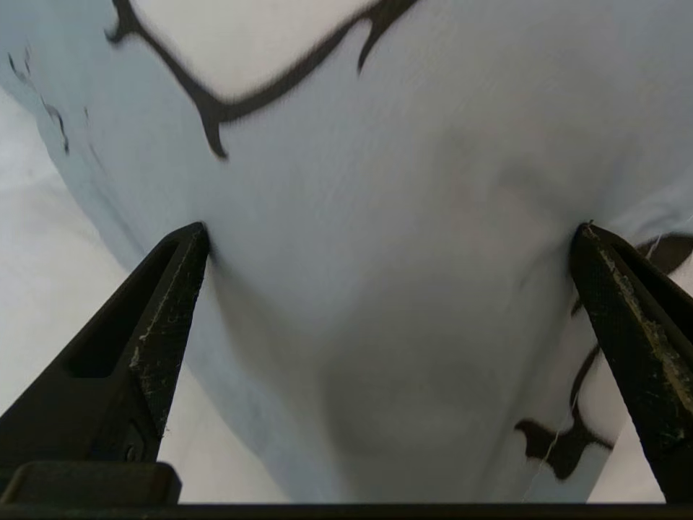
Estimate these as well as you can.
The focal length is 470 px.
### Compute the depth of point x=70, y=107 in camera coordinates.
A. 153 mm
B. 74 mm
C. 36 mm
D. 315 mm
A

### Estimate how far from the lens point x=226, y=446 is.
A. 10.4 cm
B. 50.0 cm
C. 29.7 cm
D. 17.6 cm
D

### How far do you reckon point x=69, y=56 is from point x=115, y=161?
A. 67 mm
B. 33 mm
B

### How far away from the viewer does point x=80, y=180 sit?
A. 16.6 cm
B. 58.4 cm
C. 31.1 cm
A

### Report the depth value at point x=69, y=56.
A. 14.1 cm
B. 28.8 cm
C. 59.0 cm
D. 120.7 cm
A

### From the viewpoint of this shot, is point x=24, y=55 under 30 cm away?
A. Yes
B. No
A

